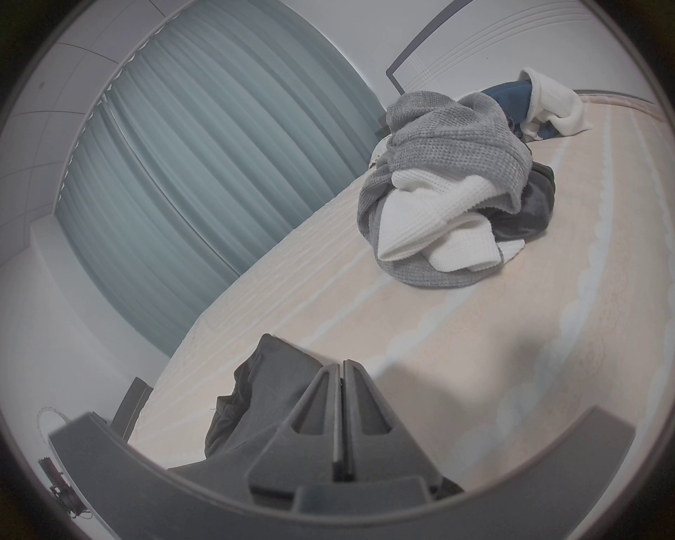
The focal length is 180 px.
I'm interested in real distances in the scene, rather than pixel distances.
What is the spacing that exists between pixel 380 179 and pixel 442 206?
11.8 centimetres

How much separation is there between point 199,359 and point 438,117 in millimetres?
655

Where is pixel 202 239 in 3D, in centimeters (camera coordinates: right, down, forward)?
(-105.3, -24.1, 121.8)

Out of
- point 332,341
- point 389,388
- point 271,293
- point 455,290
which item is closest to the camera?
point 389,388

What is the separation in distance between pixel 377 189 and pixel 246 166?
1.280 m

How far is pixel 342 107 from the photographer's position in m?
1.047

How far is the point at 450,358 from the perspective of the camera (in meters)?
0.094

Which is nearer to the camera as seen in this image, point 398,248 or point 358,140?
point 398,248

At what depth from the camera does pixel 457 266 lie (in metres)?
0.111

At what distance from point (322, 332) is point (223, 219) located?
1.383 m

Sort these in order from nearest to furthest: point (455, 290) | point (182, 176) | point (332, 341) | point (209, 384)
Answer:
point (455, 290) → point (332, 341) → point (209, 384) → point (182, 176)

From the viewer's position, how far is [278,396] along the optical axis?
5.49 inches

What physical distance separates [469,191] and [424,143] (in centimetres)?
4.5

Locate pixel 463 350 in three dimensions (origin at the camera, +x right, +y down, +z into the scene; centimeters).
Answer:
(7.7, 4.9, 9.1)

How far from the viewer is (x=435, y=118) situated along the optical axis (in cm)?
9.8

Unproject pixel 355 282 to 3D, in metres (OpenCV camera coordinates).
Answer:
(0.023, 0.015, 0.219)

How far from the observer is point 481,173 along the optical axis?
8.1 cm

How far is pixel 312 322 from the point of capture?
0.697ft

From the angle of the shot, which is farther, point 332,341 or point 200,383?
point 200,383

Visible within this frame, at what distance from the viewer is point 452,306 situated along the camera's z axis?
11.8 centimetres

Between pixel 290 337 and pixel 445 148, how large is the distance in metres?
0.241

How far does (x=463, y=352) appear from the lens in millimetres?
90

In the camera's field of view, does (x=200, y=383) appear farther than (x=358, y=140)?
No
